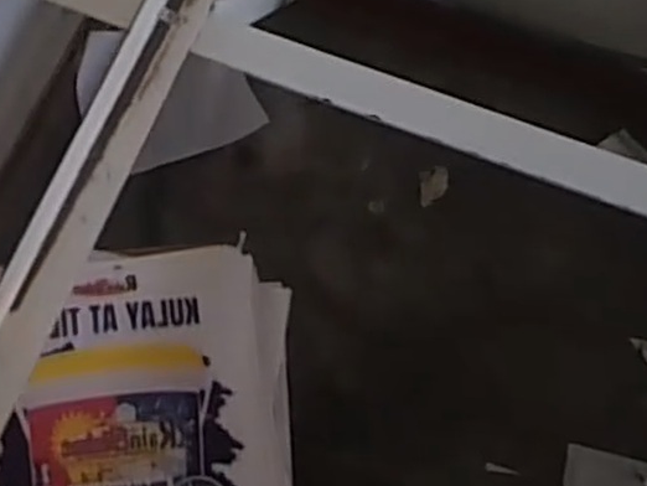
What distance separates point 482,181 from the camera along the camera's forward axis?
5.263ft

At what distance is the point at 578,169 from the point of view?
0.842 metres

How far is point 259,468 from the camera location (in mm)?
985

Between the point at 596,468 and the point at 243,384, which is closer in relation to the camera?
the point at 243,384

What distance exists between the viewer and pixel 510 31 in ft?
5.780

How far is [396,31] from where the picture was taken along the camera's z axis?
1843 millimetres

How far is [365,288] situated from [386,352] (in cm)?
11.7

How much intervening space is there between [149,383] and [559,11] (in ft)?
3.658

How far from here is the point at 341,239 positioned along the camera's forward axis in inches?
60.95

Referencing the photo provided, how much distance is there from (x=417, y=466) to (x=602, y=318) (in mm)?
421

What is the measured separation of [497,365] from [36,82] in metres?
0.922

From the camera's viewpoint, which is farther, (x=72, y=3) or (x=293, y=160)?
(x=293, y=160)

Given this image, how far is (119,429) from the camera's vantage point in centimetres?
96.2

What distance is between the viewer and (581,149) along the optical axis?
0.859 meters

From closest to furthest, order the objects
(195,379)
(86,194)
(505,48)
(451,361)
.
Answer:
(86,194)
(195,379)
(451,361)
(505,48)

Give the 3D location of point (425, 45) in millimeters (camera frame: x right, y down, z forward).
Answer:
(208, -412, 1840)

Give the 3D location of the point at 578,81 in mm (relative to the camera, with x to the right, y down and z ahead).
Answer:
(484, -311, 1736)

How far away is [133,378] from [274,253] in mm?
595

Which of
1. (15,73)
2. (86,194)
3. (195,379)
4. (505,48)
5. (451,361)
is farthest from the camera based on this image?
(505,48)

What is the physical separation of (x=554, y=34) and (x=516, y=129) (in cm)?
93.8

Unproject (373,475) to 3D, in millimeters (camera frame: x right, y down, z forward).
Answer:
(81, 389, 1464)

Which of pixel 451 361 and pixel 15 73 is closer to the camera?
pixel 15 73

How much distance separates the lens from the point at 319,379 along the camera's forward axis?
151.2 cm
